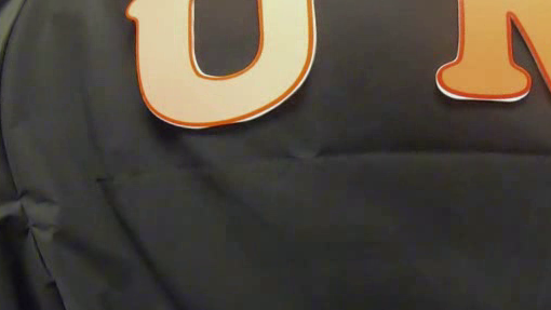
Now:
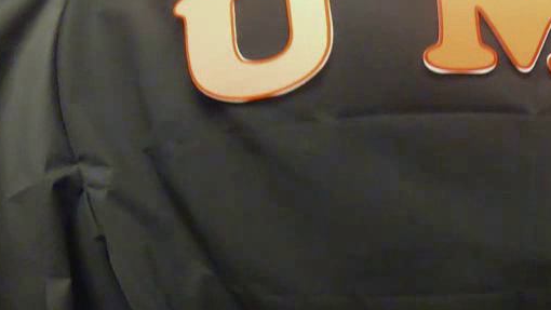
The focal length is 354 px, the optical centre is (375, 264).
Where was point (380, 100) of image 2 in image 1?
[376, 132]
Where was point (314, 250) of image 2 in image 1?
[292, 307]
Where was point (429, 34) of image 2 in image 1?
[445, 46]
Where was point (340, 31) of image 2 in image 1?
[327, 39]
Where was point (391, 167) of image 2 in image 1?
[386, 218]
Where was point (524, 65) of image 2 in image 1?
out of view
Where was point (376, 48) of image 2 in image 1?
[373, 61]
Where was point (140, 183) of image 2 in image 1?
[93, 220]
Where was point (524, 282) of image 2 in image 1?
out of view
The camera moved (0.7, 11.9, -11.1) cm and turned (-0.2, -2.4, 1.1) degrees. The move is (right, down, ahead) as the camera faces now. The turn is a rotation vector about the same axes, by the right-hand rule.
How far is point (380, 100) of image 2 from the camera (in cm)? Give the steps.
In image 1: (376, 132)
Lens distortion: too large to triangulate
Depth ≈ 53.8 cm
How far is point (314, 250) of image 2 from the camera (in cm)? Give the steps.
In image 1: (292, 307)
Lens distortion: too large to triangulate
Depth ≈ 71.1 cm
